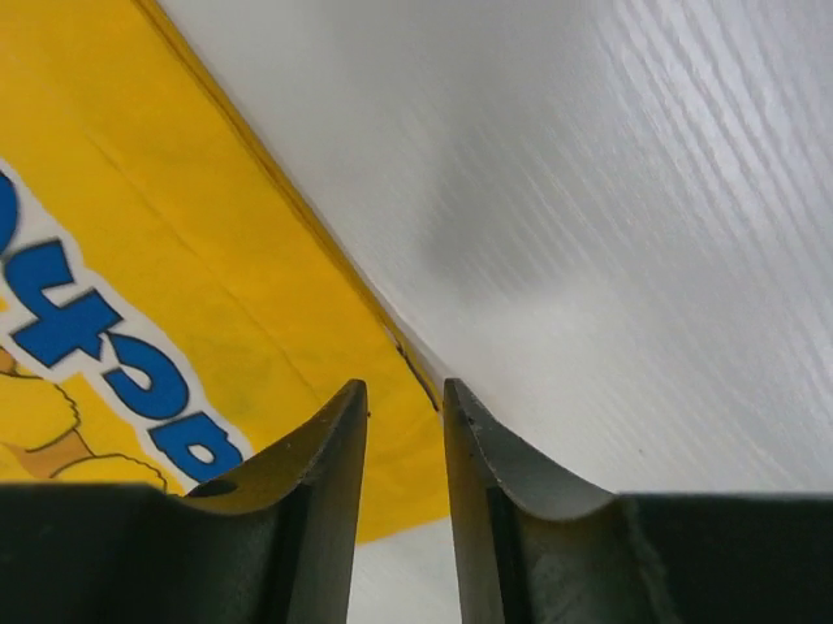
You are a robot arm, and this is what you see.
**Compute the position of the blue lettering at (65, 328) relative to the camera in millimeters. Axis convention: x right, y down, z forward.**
(-150, 5, 216)

